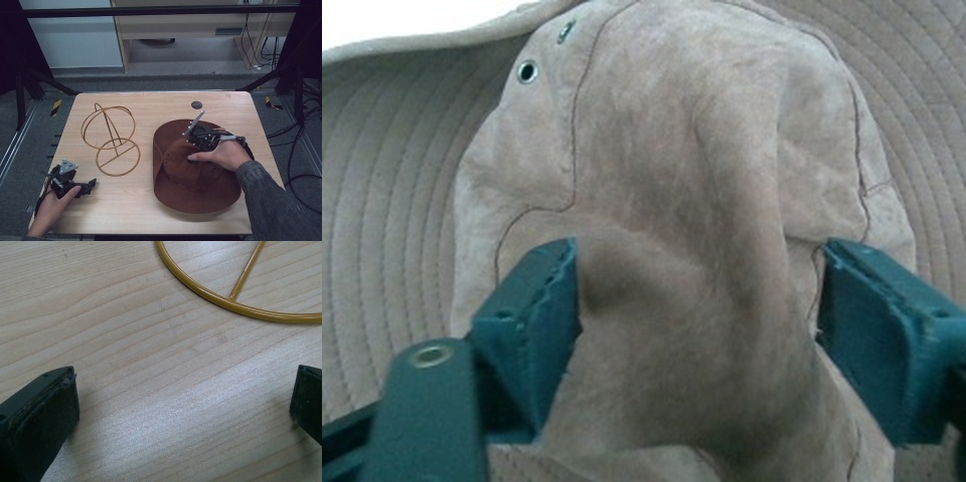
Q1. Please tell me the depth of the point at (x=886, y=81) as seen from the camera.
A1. approx. 21.8 cm

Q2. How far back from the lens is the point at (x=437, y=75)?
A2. approx. 21.4 cm

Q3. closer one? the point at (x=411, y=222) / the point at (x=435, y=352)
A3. the point at (x=435, y=352)

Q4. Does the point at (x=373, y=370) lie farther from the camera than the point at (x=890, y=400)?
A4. yes

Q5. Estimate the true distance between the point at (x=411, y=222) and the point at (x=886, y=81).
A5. approx. 24.6 cm

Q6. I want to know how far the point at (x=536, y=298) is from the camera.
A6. approx. 8.3 cm

